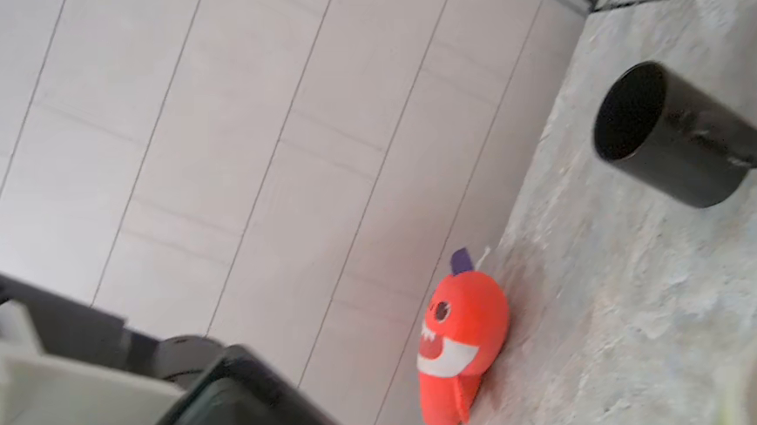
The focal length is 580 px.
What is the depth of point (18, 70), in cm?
63.1
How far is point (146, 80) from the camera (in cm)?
67.3
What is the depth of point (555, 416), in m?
0.576
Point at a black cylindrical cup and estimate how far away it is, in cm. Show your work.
Position in the image: (672, 138)
Edges: (604, 95), (741, 183)
Size in pixels = √((741 − 604)² + (183 − 95)²) = 163 px
Physical size ≈ 12.8 cm
Depth = focal length × physical size ÷ size in pixels = 580 × 12.8 ÷ 163 = 45.5 cm
